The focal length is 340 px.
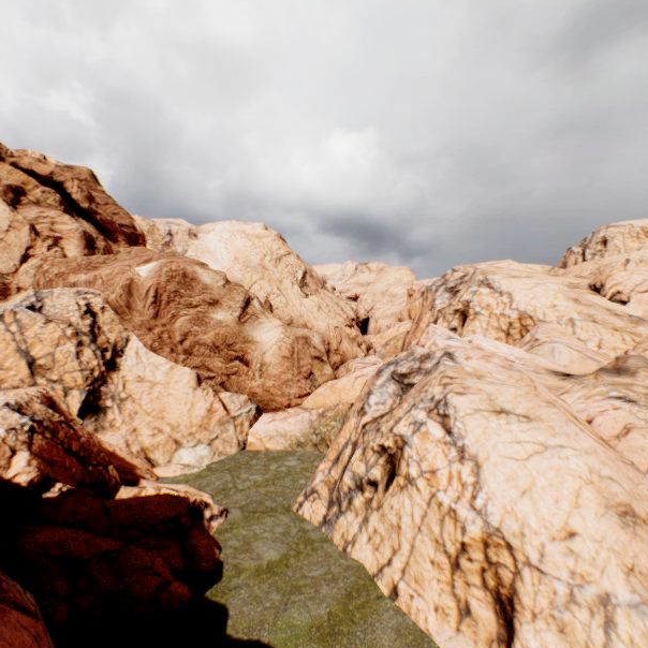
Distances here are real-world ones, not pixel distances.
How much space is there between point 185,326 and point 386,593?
2114 centimetres

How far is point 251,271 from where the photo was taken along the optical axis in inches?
1405

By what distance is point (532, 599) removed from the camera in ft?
26.6

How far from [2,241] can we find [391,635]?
37.7m

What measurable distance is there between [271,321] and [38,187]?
2892cm

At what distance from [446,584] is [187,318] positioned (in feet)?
74.3

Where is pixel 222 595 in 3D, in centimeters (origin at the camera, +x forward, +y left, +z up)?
(1014, 295, -793)

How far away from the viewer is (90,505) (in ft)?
40.3

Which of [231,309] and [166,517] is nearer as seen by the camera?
[166,517]

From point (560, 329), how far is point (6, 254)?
151 feet

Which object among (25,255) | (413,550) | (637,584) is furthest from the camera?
(25,255)

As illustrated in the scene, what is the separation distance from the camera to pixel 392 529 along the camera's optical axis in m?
11.0

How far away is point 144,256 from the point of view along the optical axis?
29.2m

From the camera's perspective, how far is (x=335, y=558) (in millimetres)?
11993

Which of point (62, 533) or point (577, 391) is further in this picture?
point (577, 391)

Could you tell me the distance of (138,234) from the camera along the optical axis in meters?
47.0

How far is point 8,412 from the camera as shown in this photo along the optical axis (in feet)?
43.1

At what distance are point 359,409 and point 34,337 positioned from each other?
67.1 feet

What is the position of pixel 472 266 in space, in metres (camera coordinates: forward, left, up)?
(51.39, -22.35, 8.62)

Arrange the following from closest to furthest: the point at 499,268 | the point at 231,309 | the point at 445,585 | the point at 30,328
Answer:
1. the point at 445,585
2. the point at 30,328
3. the point at 231,309
4. the point at 499,268

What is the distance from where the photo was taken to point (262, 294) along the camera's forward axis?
35.2m

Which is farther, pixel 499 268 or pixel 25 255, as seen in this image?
pixel 499 268

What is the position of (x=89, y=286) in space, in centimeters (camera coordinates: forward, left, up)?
(2630, 1793, 283)
